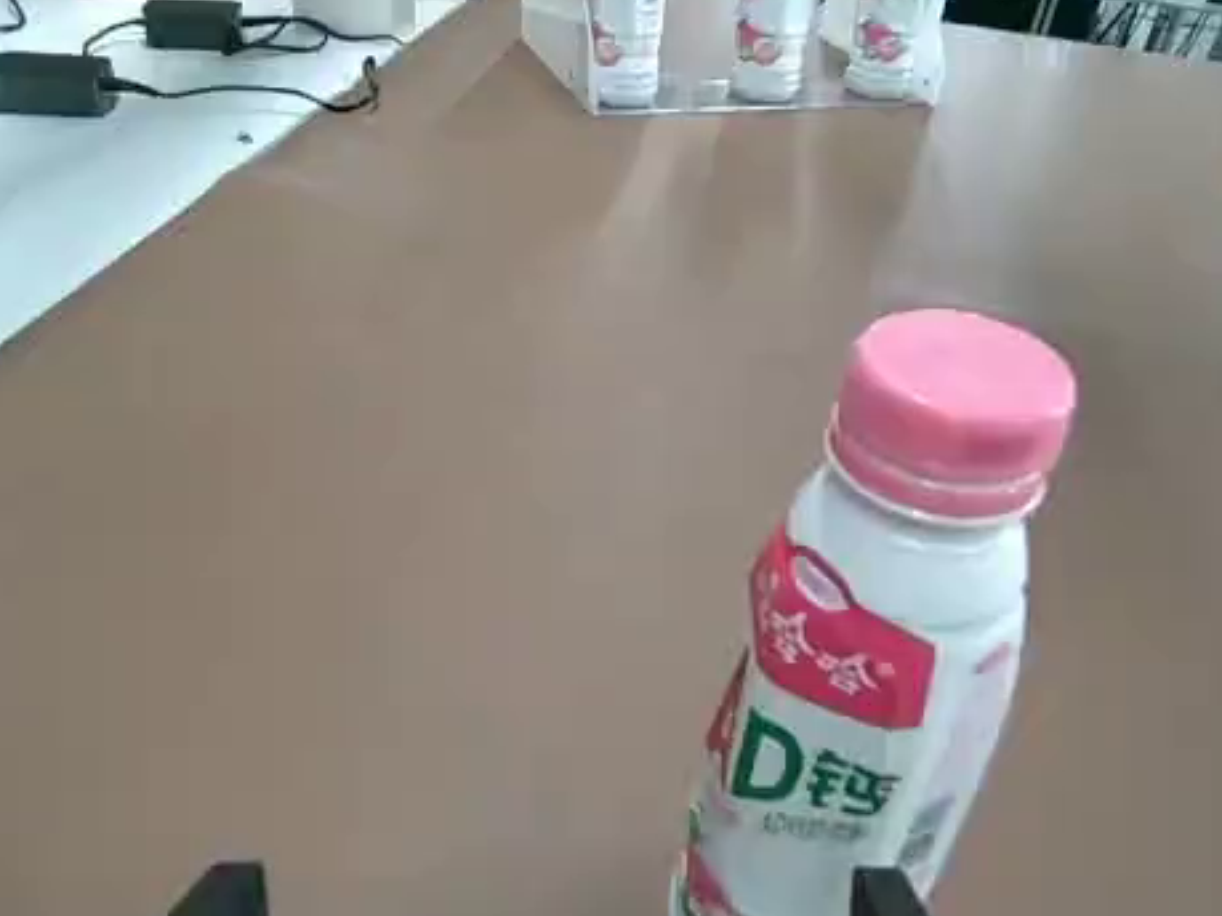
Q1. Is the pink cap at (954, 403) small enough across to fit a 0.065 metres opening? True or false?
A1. True.

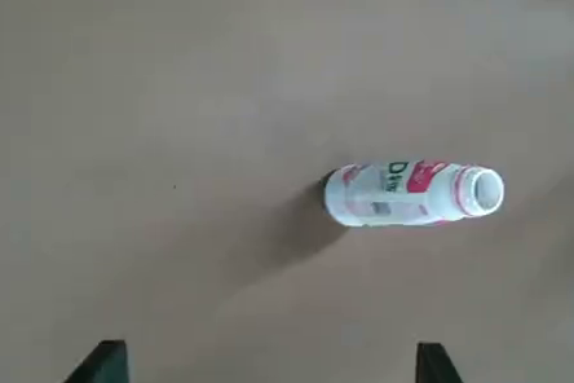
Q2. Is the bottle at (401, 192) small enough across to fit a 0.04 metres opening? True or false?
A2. False.

